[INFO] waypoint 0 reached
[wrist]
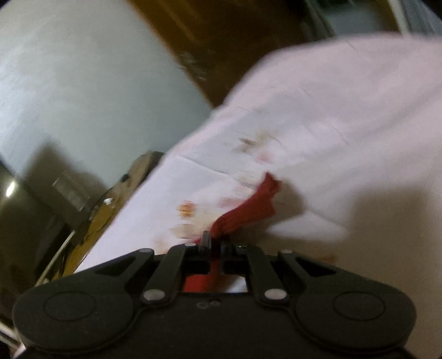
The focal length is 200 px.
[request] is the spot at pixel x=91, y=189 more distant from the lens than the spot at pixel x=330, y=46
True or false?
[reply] True
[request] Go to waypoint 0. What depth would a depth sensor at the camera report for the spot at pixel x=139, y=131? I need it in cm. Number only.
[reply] 104.2
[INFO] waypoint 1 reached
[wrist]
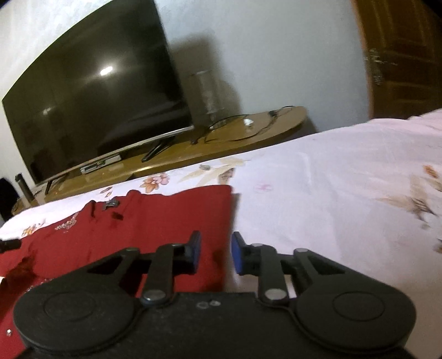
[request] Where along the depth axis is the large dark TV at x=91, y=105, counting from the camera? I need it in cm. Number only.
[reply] 75.7
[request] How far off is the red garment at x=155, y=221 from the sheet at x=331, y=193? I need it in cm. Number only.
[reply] 22.8
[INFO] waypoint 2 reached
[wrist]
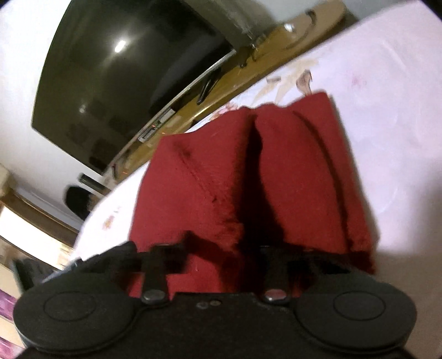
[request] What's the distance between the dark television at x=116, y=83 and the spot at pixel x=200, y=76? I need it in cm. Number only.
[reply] 38.1
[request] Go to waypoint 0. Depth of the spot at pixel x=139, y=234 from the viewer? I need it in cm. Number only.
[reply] 31.8
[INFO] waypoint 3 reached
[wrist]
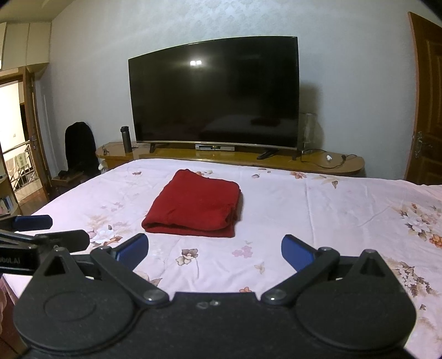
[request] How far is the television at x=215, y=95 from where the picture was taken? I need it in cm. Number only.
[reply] 116.3
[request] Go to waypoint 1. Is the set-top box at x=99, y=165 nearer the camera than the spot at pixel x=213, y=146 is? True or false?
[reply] False
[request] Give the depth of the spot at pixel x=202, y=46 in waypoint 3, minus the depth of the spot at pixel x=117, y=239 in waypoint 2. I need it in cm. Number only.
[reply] 63.0
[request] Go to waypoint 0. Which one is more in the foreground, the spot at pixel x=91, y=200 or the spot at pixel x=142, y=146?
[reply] spot at pixel x=91, y=200
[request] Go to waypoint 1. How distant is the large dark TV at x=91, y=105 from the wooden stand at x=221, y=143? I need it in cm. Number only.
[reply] 62.7
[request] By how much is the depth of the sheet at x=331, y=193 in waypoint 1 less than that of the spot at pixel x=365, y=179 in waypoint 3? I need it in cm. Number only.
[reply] 45.0
